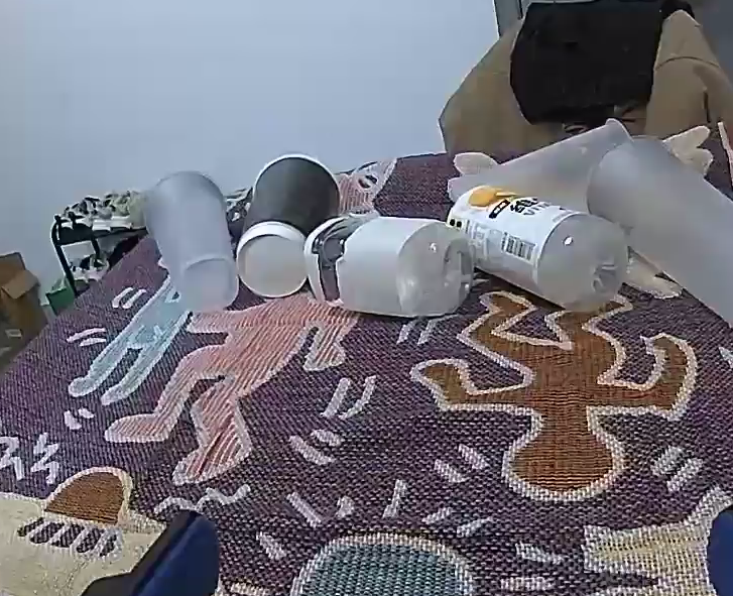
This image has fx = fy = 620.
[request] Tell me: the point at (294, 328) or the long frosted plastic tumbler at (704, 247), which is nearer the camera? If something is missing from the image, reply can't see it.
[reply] the long frosted plastic tumbler at (704, 247)
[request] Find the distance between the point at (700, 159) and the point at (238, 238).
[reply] 47.1 cm
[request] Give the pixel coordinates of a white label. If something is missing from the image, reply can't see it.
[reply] (388, 264)
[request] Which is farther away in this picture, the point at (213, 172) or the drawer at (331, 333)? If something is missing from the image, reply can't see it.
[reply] can't see it
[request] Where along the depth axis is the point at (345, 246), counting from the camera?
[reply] 42.1 cm
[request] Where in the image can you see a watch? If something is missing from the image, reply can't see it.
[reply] can't see it
